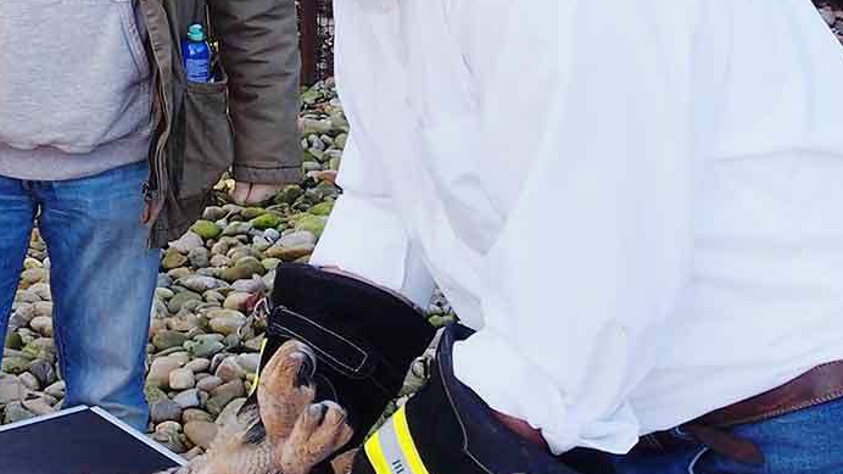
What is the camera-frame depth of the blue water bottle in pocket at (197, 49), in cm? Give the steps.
Opposite edges: (197, 23), (197, 83)
Actual size across the line of sight: about 10.4 cm
Size in the image = 83 - 23 = 60 px
Focal length: about 1530 px
Depth = focal length * actual size / size in the image = 1530 * 10.4 / 60 = 265.2 cm
